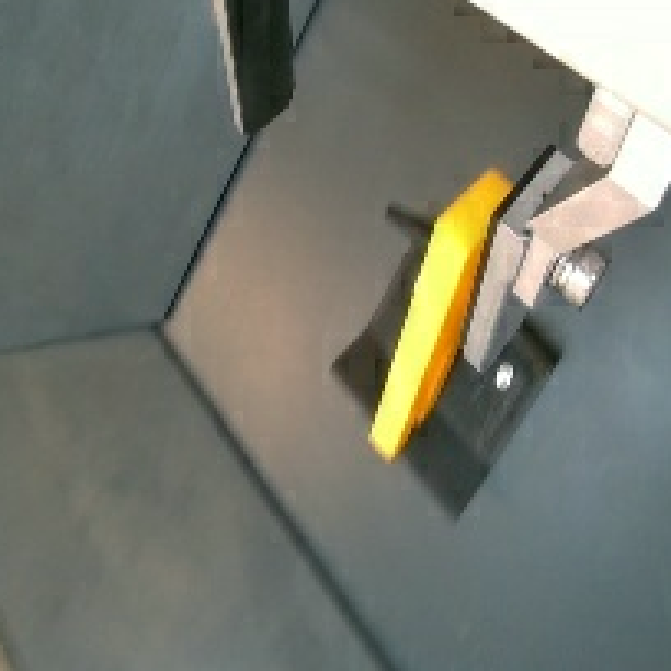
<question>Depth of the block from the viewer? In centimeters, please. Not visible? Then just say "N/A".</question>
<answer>26.3 centimetres</answer>
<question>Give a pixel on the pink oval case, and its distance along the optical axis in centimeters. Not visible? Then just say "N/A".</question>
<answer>N/A</answer>
